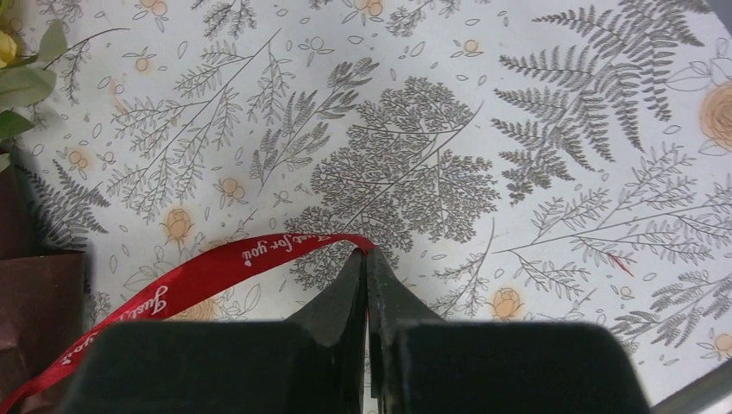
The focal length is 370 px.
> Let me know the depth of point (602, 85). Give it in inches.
8.7 in.
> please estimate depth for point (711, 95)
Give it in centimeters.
21.6 cm.
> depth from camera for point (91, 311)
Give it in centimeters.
25.8 cm.
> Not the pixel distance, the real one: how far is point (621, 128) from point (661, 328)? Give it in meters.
0.126 m.
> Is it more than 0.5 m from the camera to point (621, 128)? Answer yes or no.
No.
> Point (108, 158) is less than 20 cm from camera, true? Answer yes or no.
No.
